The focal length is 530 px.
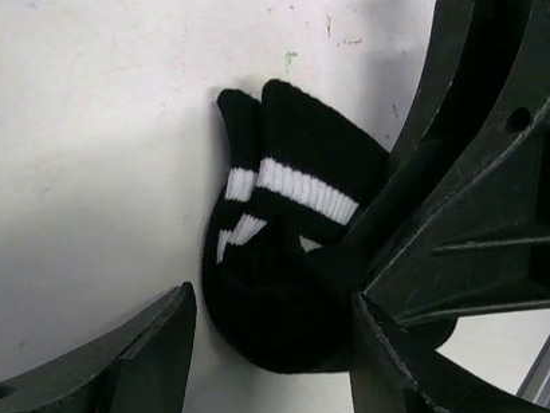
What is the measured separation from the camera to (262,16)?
194 millimetres

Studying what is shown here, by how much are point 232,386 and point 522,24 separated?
0.498 ft

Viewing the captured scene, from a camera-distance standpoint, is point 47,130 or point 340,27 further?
point 340,27

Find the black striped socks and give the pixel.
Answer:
[293, 183]

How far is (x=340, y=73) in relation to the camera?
22.2cm

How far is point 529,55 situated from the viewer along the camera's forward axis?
156 millimetres

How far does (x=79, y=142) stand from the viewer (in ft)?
0.460

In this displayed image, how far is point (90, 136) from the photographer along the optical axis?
142mm

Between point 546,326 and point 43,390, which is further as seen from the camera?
point 546,326

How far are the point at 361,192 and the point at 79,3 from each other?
10.4 centimetres

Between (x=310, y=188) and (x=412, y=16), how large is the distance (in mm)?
147

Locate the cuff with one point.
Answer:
(272, 115)

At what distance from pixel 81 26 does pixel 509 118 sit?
12.5 centimetres

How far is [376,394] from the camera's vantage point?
0.316ft

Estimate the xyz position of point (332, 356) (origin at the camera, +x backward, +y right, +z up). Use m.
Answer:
(-0.154, 0.017, -0.045)

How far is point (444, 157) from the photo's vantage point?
184mm

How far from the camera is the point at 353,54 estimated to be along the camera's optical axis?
23.0cm

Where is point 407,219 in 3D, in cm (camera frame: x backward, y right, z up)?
(-16.4, 4.2, -0.4)

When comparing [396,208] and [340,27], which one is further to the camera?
[340,27]
